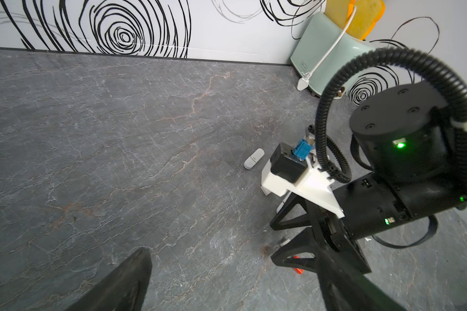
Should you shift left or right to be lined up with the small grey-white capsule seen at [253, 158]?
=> right
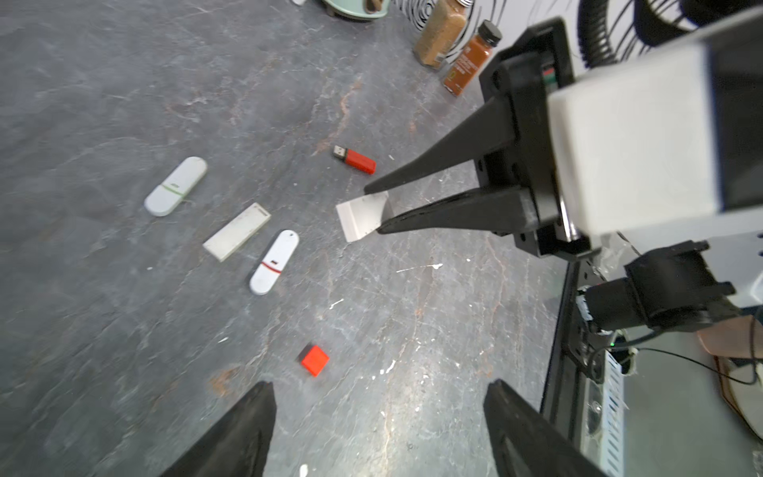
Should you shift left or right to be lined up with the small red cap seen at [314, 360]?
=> left
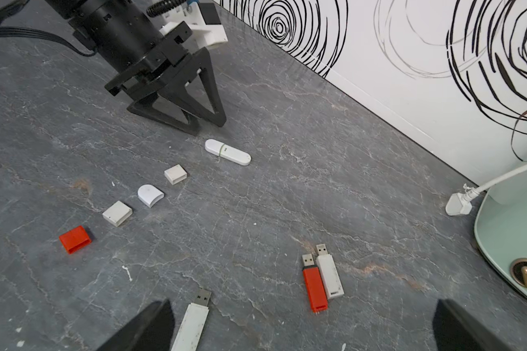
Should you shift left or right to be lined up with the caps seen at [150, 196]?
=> left
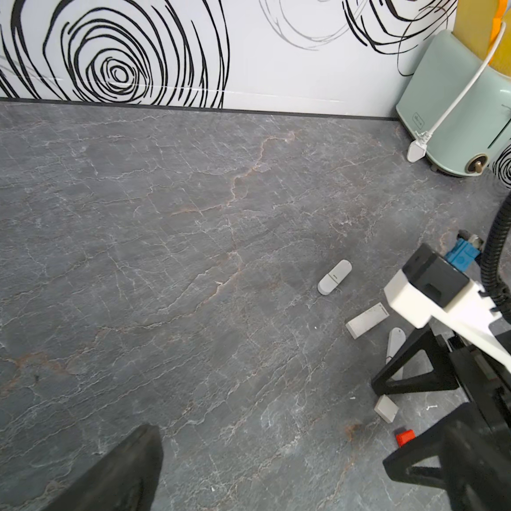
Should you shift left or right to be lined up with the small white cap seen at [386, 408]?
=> right
